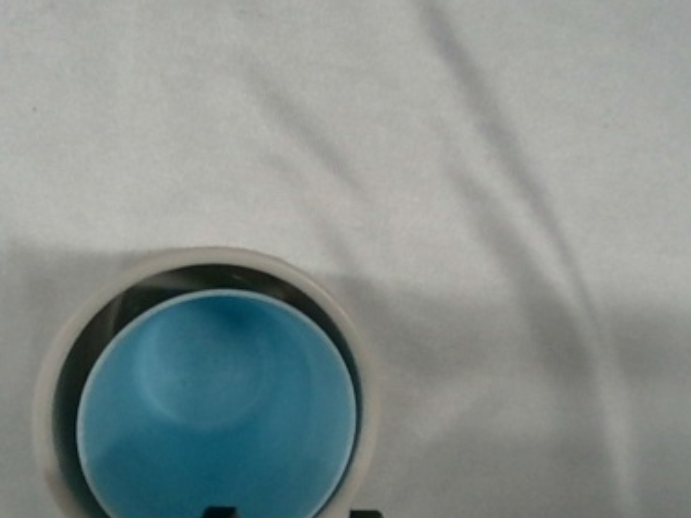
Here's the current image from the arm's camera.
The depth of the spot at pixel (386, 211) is 290 mm.
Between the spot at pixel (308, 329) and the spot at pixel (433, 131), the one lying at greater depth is the spot at pixel (433, 131).
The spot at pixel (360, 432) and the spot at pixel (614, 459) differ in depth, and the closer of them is the spot at pixel (360, 432).
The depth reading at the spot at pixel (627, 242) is 317 mm.
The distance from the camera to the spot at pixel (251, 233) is 278 mm.
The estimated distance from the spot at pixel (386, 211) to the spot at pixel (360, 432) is 111 mm.
